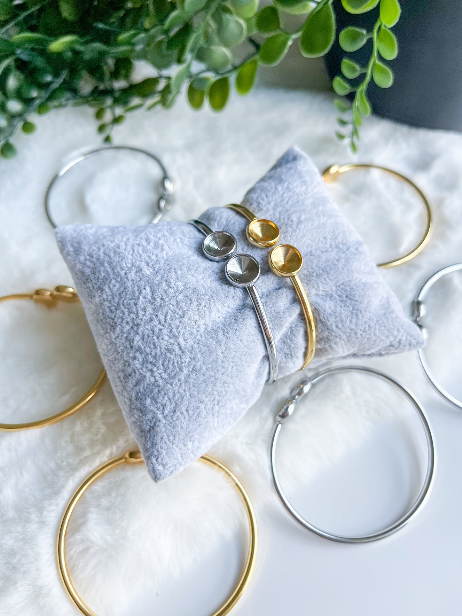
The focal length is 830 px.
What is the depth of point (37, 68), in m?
0.332
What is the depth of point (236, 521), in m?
0.288
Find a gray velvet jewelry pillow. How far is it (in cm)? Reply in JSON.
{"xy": [214, 320], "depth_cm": 27.7}
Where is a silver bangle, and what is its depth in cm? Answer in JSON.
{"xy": [290, 410], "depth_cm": 29.9}
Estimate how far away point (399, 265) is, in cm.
33.5
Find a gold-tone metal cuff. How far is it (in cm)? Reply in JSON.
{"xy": [281, 266], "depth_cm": 28.2}
